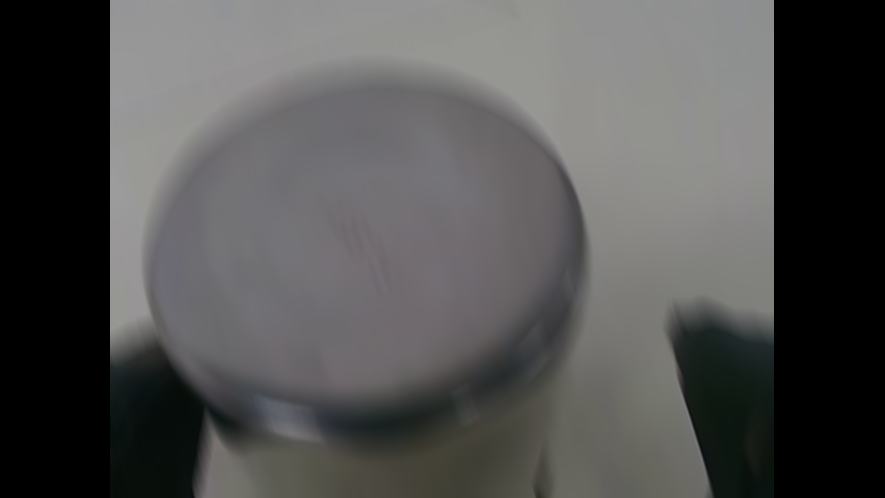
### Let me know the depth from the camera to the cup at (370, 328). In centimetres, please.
The distance between the camera and the cup at (370, 328) comes out to 6.4 cm.

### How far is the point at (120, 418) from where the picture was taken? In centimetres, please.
Seen from the camera, the point at (120, 418) lies at a depth of 6.2 cm.

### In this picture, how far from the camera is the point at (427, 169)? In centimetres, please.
From the lens, the point at (427, 169) is about 7.4 cm away.

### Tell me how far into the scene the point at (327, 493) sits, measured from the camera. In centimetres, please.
Looking through the camera, the point at (327, 493) is about 7.3 cm away.

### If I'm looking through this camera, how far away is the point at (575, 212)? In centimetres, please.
The point at (575, 212) sits 7.3 cm from the camera.

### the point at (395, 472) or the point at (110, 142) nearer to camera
Of the point at (395, 472) and the point at (110, 142), the one in front from the camera's view is the point at (395, 472).

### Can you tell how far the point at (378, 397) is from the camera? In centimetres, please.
The camera is separated from the point at (378, 397) by 6.0 cm.

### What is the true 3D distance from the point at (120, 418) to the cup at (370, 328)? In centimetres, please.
The segment joining the point at (120, 418) and the cup at (370, 328) has a length of 2.6 cm.

